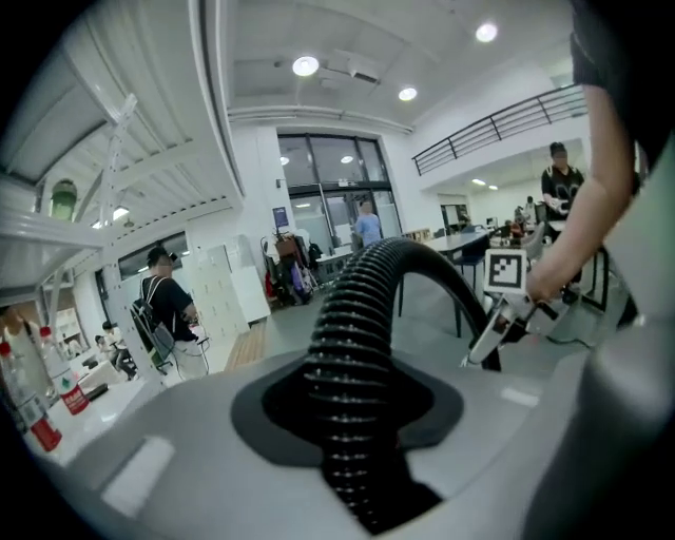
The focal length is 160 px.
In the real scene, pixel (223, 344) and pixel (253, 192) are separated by 3.35 m, point to point.
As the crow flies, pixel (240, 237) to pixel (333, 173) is 3.21 m.
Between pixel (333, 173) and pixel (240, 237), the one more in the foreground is pixel (240, 237).
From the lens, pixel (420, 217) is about 5.26 m away.
